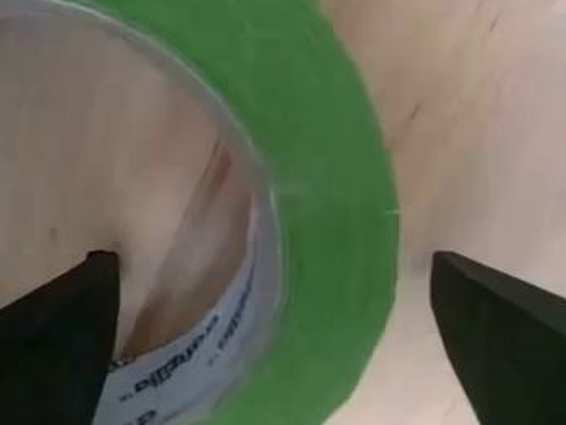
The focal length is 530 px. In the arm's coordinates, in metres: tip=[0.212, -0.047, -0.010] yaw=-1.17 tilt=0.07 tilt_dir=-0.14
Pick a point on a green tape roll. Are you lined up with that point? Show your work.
Green tape roll: at (31, 0)
Where the gripper would land: (281, 279)
Error right in the image ≈ -0.038 m
Error up in the image ≈ 0.054 m
Image right, in the arm's axes = (cos(yaw), sin(yaw)) = (cos(-1.17), sin(-1.17)) = (0.390, -0.921)
Image up, in the arm's axes = (-sin(yaw), cos(yaw)) = (0.921, 0.390)
Move = error right × image right + error up × image up = -0.038 × (0.390, -0.921) + 0.054 × (0.921, 0.390) = (0.035, 0.056) m
Target = tip + move = (0.212, -0.047) + (0.035, 0.056) = (0.247, 0.009) m
Length of the move = √(0.035² + 0.056²) = 0.066 m
Lined up (within 0.02 m)? 0.066 ≥ 0.02, so no
